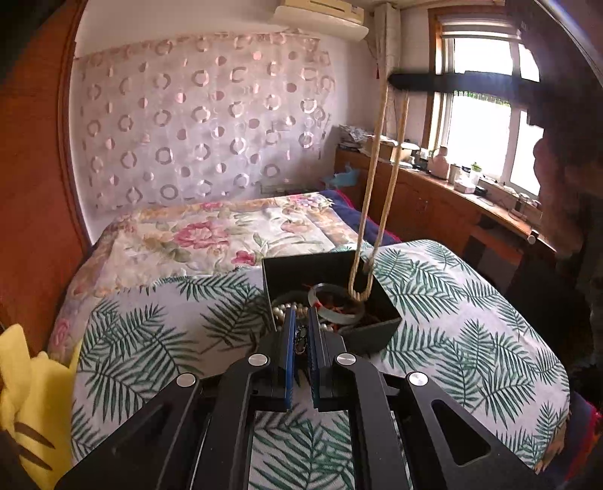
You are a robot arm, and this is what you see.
Question: Length of the straight line joining the cluttered wooden sideboard seen at 449,190 and the floral-quilted bed seen at 226,234? Use inches. A rough figure will do.
Answer: approximately 50 inches

Question: How far is the spot at pixel 408,354 from me, looking through this camera? Use inches. A rough figure will do.
Answer: approximately 9 inches

Question: what depth is the floral-quilted bed seen at 226,234 at
Use inches. A rough figure will do.
Answer: approximately 40 inches

Question: Say the depth of the fern-print cloth seen at 471,339. Use inches. A rough figure will do.
Answer: approximately 10 inches

Question: Checking: how far is the spot at pixel 130,107 from my camera right now? Use inches. A rough figure will do.
Answer: approximately 45 inches

Question: Which is at a greater distance from the camera, the cluttered wooden sideboard seen at 449,190 or the black open box seen at 377,334?
Answer: the cluttered wooden sideboard

